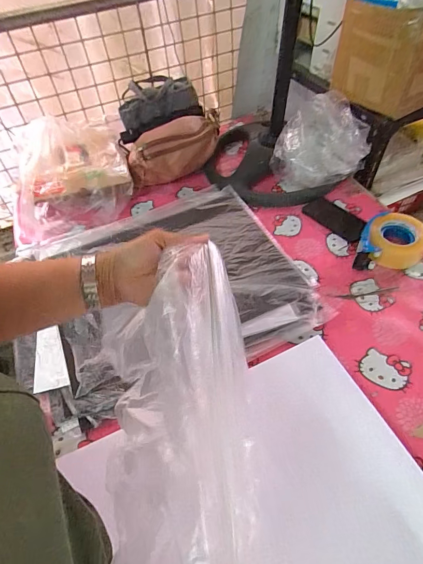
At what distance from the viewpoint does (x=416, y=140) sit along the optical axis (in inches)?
41.84

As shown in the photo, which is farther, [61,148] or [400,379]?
[61,148]

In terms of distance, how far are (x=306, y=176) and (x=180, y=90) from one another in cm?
47.8

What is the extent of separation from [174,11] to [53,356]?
3.085 ft

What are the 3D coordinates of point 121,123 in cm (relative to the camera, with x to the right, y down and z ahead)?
(-27.2, -47.9, 105.9)

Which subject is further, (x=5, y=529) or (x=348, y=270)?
(x=348, y=270)

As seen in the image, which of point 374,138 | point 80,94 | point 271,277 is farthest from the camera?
point 80,94

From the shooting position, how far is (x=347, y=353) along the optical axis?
0.650 m

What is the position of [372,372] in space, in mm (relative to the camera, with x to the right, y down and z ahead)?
(286, 161, 624)

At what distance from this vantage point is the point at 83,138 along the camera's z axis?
0.994 meters

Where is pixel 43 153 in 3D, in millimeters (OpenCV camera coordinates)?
(-391, -298, 816)

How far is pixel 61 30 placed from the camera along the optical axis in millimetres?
860

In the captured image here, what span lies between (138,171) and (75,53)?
0.337 m

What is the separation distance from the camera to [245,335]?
0.667 meters

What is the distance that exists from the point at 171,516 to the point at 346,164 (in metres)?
0.883

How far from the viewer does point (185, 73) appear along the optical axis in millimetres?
1075

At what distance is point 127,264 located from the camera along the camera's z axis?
0.380 m

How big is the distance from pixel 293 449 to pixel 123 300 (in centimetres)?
34.9

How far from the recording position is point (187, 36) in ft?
3.288

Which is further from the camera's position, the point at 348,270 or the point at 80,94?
the point at 80,94

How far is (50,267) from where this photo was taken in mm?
382

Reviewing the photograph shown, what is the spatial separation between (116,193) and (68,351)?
44.2cm

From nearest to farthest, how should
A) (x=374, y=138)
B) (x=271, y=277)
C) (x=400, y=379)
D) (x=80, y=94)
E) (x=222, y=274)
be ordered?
(x=222, y=274) → (x=400, y=379) → (x=271, y=277) → (x=374, y=138) → (x=80, y=94)
